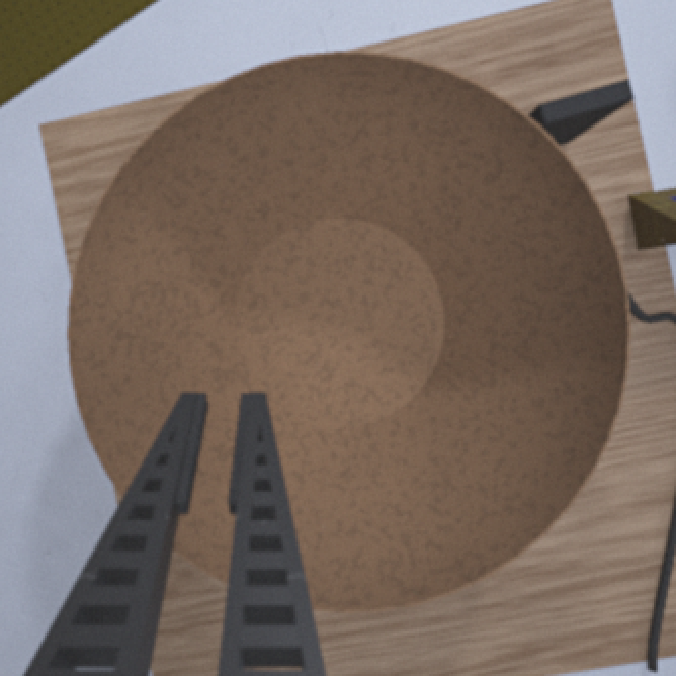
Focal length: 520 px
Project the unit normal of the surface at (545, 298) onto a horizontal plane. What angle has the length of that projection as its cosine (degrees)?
33°

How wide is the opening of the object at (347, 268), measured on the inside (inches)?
8.9 inches

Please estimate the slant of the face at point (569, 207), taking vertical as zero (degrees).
22°

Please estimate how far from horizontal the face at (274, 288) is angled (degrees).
0°

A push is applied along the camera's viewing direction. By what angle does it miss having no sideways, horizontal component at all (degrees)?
4°

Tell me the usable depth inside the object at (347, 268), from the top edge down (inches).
3.2 inches

